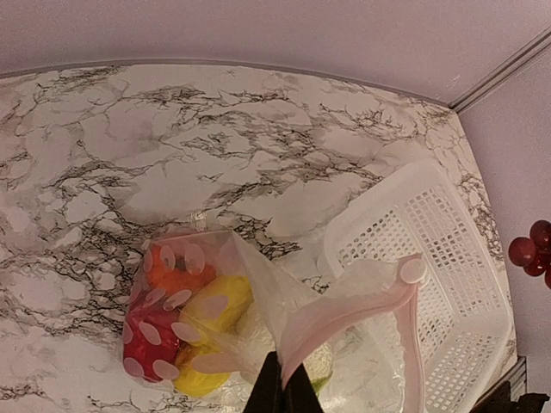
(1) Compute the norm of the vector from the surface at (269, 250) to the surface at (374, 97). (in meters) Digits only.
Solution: 0.404
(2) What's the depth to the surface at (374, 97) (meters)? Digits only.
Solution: 0.559
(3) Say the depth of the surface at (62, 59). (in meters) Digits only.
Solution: 0.352
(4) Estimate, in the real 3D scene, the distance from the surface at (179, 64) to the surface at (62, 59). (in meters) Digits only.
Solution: 0.216
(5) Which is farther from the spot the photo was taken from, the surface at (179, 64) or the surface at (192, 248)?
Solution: surface at (179, 64)
